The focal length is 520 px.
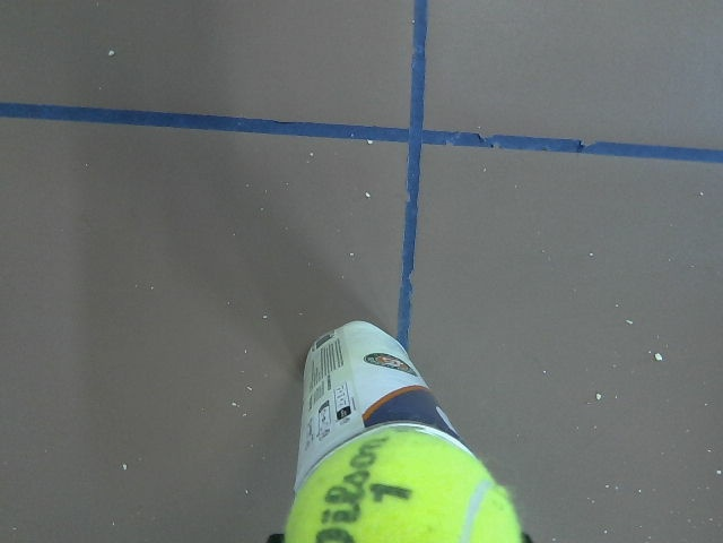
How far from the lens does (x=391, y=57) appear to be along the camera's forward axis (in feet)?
1.234

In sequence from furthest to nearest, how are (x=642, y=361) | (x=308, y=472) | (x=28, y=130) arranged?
(x=642, y=361)
(x=28, y=130)
(x=308, y=472)

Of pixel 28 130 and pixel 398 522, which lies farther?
pixel 28 130

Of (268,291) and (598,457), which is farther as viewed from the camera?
(598,457)

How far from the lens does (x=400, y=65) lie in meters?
0.377

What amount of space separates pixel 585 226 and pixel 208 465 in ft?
1.120

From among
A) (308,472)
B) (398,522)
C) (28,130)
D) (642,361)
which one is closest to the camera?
(398,522)

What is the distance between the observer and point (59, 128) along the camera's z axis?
0.362 meters

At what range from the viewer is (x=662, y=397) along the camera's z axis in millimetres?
426

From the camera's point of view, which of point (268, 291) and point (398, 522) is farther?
point (268, 291)

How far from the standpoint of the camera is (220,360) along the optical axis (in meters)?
0.390

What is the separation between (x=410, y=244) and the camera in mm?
393

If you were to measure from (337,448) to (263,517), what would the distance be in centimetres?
26.8

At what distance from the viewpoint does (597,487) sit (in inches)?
16.92

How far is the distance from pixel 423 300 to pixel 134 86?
0.839 ft

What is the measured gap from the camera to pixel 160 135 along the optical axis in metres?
0.369

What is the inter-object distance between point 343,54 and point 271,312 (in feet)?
0.633

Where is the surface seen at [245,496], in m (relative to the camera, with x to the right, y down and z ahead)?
(-0.089, 0.171, 0.404)

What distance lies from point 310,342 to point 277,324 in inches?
1.11

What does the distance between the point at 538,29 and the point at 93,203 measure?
0.344 m

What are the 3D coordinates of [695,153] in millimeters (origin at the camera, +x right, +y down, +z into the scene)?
(259, -93, 405)

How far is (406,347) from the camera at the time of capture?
0.401 meters

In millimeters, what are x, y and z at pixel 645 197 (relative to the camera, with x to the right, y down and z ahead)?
(220, -59, 405)
